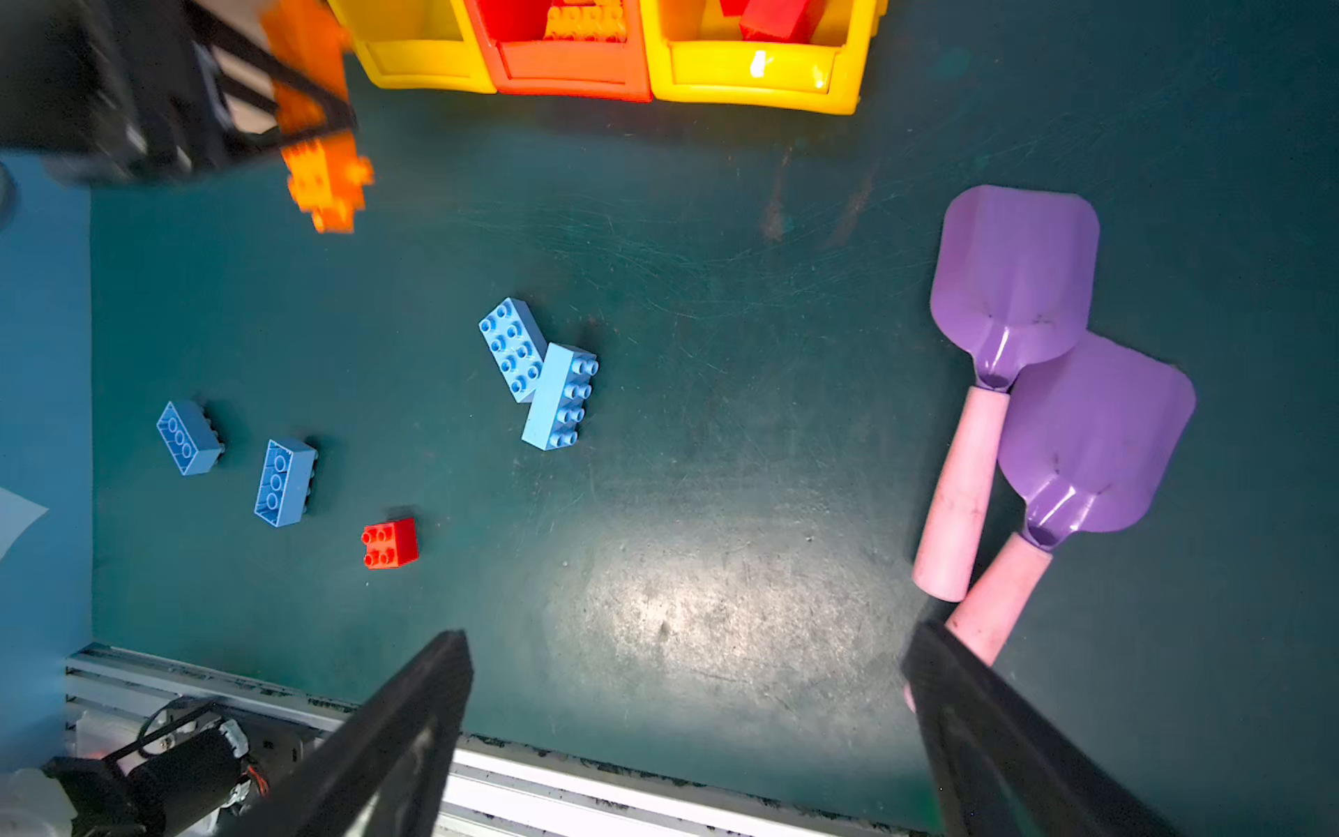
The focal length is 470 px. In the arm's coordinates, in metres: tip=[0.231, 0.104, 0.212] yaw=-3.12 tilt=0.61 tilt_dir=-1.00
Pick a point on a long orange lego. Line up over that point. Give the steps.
Long orange lego: pixel (309, 39)
Spot straight below the gripper: (780, 491)
Error right in the image ~ -0.218 m
Error up in the image ~ 0.224 m
Image right, in the arm's axes = (cos(yaw), sin(yaw)) = (cos(-3.12), sin(-3.12)) = (-1.000, -0.022)
Image up, in the arm's axes = (-sin(yaw), cos(yaw)) = (0.022, -1.000)
Move = error right * image right + error up * image up = -0.218 * (-1.000, -0.022) + 0.224 * (0.022, -1.000) = (0.223, -0.219) m
Goal = tip + move = (0.231, 0.104) + (0.223, -0.219) = (0.454, -0.115) m
Distance to move = sqrt(0.223**2 + (-0.219)**2) = 0.313 m
Already lined up (within 0.02 m)? 0.313 >= 0.02, so no
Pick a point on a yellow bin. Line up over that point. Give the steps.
Yellow bin: pixel (704, 65)
Spot straight below the gripper: (780, 491)
Error right in the image ~ -0.034 m
Error up in the image ~ 0.227 m
Image right, in the arm's axes = (cos(yaw), sin(yaw)) = (cos(-3.12), sin(-3.12)) = (-1.000, -0.022)
Image up, in the arm's axes = (-sin(yaw), cos(yaw)) = (0.022, -1.000)
Move = error right * image right + error up * image up = -0.034 * (-1.000, -0.022) + 0.227 * (0.022, -1.000) = (0.039, -0.226) m
Goal = tip + move = (0.231, 0.104) + (0.039, -0.226) = (0.270, -0.122) m
Distance to move = sqrt(0.039**2 + (-0.226)**2) = 0.229 m
Already lined up (within 0.02 m)? 0.229 >= 0.02, so no
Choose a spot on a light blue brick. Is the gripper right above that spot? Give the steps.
Light blue brick: pixel (555, 416)
Spot straight below the gripper: (780, 491)
Error right in the image ~ -0.138 m
Error up in the image ~ 0.043 m
Image right, in the arm's axes = (cos(yaw), sin(yaw)) = (cos(-3.12), sin(-3.12)) = (-1.000, -0.022)
Image up, in the arm's axes = (-sin(yaw), cos(yaw)) = (0.022, -1.000)
Move = error right * image right + error up * image up = -0.138 * (-1.000, -0.022) + 0.043 * (0.022, -1.000) = (0.139, -0.040) m
Goal = tip + move = (0.231, 0.104) + (0.139, -0.040) = (0.370, 0.064) m
Distance to move = sqrt(0.139**2 + (-0.040)**2) = 0.145 m
Lined up (within 0.02 m)? 0.145 >= 0.02, so no
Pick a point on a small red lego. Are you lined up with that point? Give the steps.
Small red lego: pixel (392, 538)
Spot straight below the gripper: (780, 491)
Error right in the image ~ -0.293 m
Error up in the image ~ -0.047 m
Image right, in the arm's axes = (cos(yaw), sin(yaw)) = (cos(-3.12), sin(-3.12)) = (-1.000, -0.022)
Image up, in the arm's axes = (-sin(yaw), cos(yaw)) = (0.022, -1.000)
Move = error right * image right + error up * image up = -0.293 * (-1.000, -0.022) + (-0.047) * (0.022, -1.000) = (0.292, 0.053) m
Goal = tip + move = (0.231, 0.104) + (0.292, 0.053) = (0.523, 0.157) m
Distance to move = sqrt(0.292**2 + 0.053**2) = 0.297 m
Lined up (within 0.02 m)? 0.297 >= 0.02, so no
